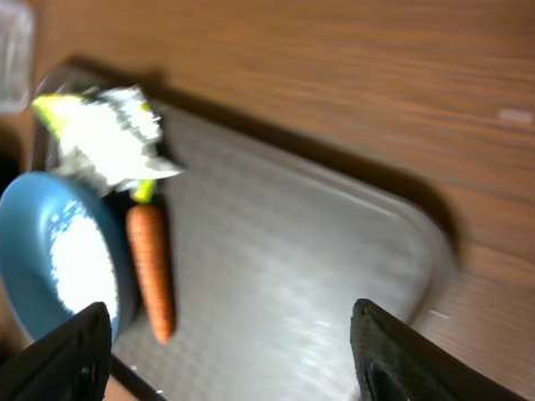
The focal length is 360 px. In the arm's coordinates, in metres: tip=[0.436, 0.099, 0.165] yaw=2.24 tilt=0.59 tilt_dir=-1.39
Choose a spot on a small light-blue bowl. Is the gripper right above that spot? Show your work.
Small light-blue bowl: at (39, 195)
Where the gripper would land: (357, 215)
Gap right in the picture ≈ -0.323 m
Gap up in the picture ≈ -0.011 m, after correcting for the viewing angle (in raw pixels, the point is above the landing spot)
Picture right, in the arm's axes = (cos(yaw), sin(yaw)) = (cos(2.24), sin(2.24)) = (-0.620, 0.784)
Picture up, in the arm's axes = (-sin(yaw), cos(yaw)) = (-0.784, -0.620)
Move = gap right · picture right + gap up · picture up = -0.323 · (-0.620, 0.784) + (-0.011) · (-0.784, -0.620) = (0.209, -0.246) m
Goal = tip + move = (0.436, 0.099) + (0.209, -0.246) = (0.645, -0.147) m
Distance to move = √(0.209² + (-0.246)²) = 0.323 m
Lined up (within 0.02 m)? 0.323 ≥ 0.02, so no
